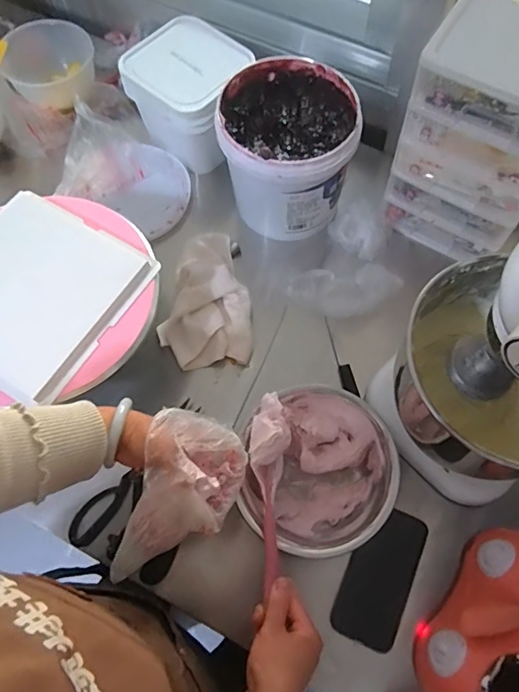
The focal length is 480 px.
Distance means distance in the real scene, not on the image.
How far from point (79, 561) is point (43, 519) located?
0.072m

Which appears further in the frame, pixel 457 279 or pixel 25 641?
pixel 457 279

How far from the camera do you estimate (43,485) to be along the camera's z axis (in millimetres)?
480

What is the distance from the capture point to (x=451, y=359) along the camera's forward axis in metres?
0.512

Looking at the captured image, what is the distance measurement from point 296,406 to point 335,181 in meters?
0.329

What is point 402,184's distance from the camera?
0.707 m

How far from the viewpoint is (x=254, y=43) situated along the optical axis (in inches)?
33.15

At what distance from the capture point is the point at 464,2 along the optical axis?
55.3cm

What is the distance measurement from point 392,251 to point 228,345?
0.339m

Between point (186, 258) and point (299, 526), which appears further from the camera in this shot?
point (186, 258)

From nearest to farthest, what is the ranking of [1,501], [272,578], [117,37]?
[1,501]
[272,578]
[117,37]

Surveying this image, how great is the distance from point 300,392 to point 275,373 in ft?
0.819

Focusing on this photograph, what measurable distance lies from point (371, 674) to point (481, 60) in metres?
0.783

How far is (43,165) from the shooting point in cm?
87.4

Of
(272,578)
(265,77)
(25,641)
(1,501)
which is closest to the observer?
(25,641)

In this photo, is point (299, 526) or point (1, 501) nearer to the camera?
point (1, 501)

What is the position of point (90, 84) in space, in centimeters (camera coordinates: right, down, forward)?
(-27.9, -43.9, 83.7)

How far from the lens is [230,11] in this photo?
0.816m

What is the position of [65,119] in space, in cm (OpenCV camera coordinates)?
(-32.8, -38.9, 86.1)

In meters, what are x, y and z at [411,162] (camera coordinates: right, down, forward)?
(0.213, -0.255, 0.657)

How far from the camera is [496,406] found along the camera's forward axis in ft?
1.764

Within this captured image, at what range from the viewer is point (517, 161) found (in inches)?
22.81

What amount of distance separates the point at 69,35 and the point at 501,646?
42.97 inches
